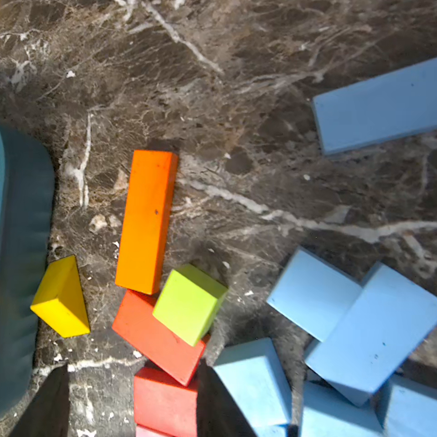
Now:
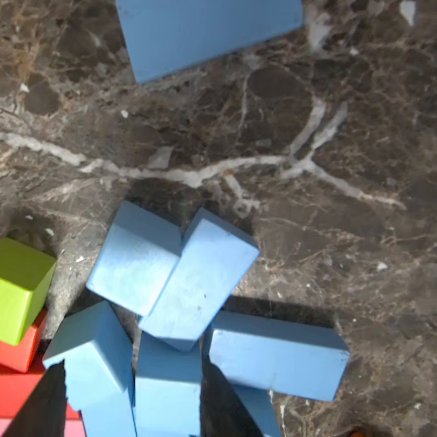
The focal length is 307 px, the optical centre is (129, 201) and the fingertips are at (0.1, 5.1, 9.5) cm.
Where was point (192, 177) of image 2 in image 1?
[368, 234]
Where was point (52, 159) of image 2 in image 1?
[239, 207]
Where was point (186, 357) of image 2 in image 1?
[358, 411]
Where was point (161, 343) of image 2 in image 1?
[329, 389]
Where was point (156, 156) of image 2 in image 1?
[333, 212]
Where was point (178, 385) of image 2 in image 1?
[356, 429]
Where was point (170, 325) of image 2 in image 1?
[341, 370]
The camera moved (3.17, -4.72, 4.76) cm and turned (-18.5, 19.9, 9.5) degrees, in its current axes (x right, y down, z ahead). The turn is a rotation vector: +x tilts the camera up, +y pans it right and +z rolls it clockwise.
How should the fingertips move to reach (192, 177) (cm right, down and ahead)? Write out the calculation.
Match in image 1: (368, 234)
Lens distortion: small, but non-square pixels can throw off triangulation
Depth ≈ 13.9 cm
Right of the camera = (x − centre x) × depth / focal length = (192 − 129) × 13.9 / 307 = 2.9 cm
Down from the camera = (y − centre y) × depth / focal length = (177 − 201) × 13.9 / 307 = -1.1 cm
From the fingertips = (right, down, depth) − fingertips = (2.9, -1.1, 13.9) − (0.1, 5.1, 9.5) = (2.8, -6.2, 4.4) cm
Between the fingers? no
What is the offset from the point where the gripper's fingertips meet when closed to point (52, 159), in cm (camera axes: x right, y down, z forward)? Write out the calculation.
Match in image 1: (239, 207)
Lens distortion: small
Corrected for the turn = (239, 207) rotated by (18.5, -19.9, -9.5) degrees = (121, 97)
Disparity in x = 121 − 52 = 69 px
Pixels from centre = 121 − 129 = -8 px
Depth = (focal length × move right − pixels from centre × move ahead) / disparity = (307 × 3.17 − (-8) × 4.76) / 69 = (973.19 − (-38.08)) / 69 = 1011.27 / 69 = 14.7 cm
Right of the camera = (x − centre x) × depth / focal length = (52 − 129) × 14.7 / 307 = -3.7 cm
Down from the camera = (y − centre y) × depth / focal length = (159 − 201) × 14.7 / 307 = -2.0 cm
From the fingertips = (right, down, depth) − fingertips = (-3.7, -2.0, 14.7) − (0.1, 5.1, 9.5) = (-3.8, -7.1, 5.2) cm
Between the fingers? no
